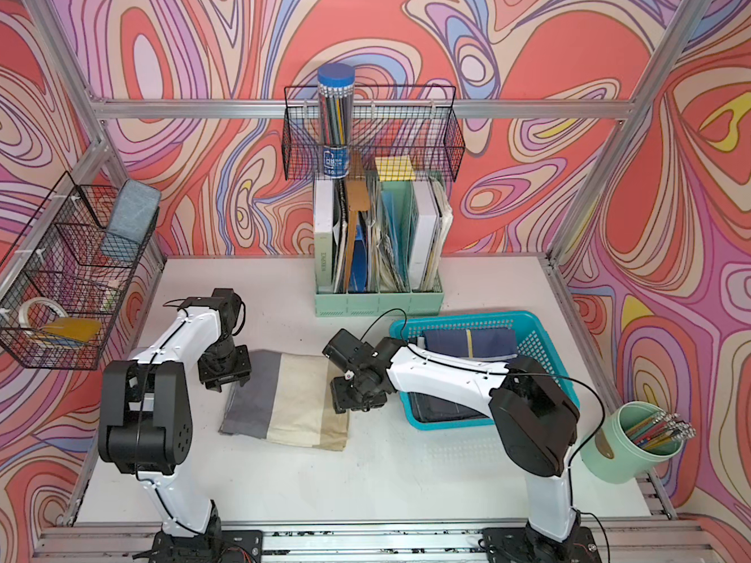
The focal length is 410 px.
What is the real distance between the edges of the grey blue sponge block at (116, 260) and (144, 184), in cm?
16.0
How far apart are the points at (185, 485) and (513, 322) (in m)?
0.771
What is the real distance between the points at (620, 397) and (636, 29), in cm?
79.1
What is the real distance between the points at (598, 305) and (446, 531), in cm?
69.2
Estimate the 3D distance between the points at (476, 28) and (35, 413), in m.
1.126
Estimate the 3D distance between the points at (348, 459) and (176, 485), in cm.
42.3
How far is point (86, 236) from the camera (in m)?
0.780
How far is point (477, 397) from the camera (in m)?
0.529
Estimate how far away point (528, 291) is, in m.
1.154
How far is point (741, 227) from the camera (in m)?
0.682
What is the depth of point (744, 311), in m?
0.677
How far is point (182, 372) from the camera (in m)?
0.507
